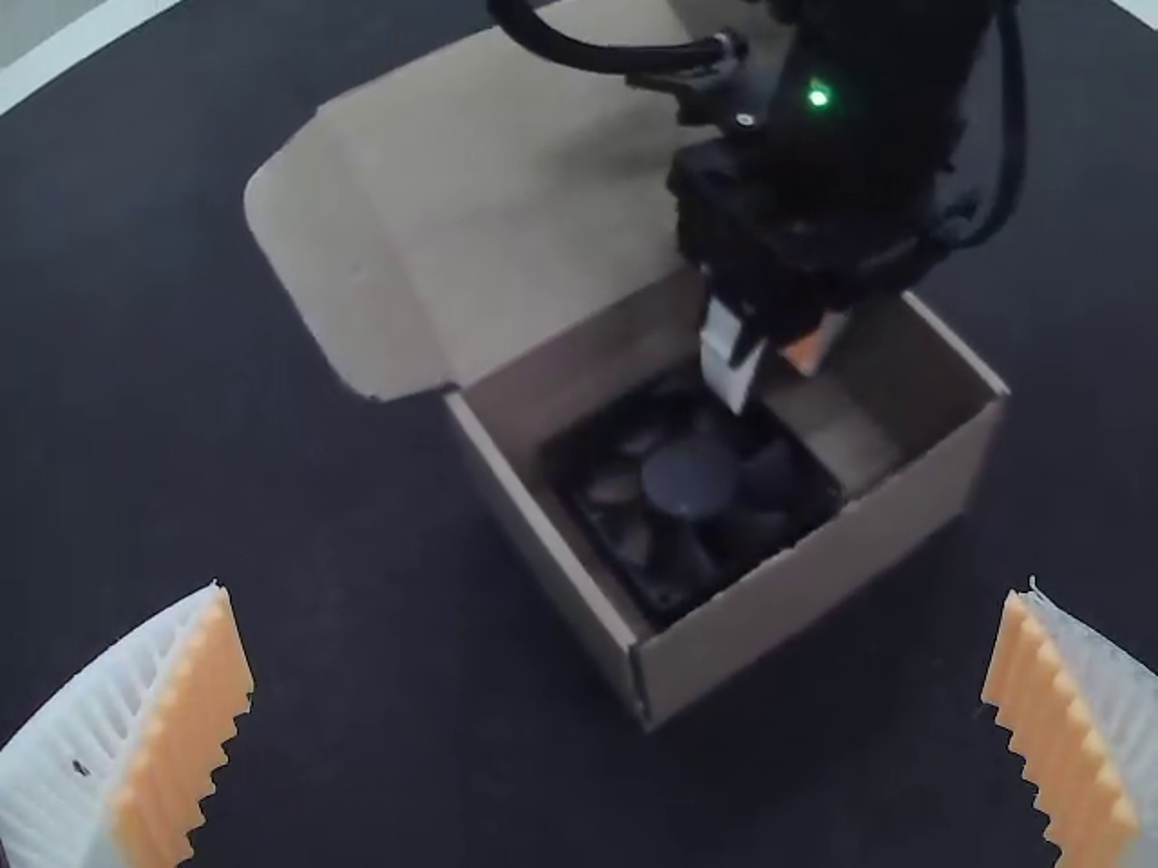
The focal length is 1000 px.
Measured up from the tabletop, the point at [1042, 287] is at zero centimetres.
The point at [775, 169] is seventeen centimetres above the tabletop.
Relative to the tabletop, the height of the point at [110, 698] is twenty-nine centimetres.
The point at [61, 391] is zero centimetres above the tabletop.
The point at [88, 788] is thirty centimetres above the tabletop.
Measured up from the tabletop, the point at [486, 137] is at fourteen centimetres.
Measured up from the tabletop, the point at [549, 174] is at twelve centimetres.
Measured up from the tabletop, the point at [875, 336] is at five centimetres.
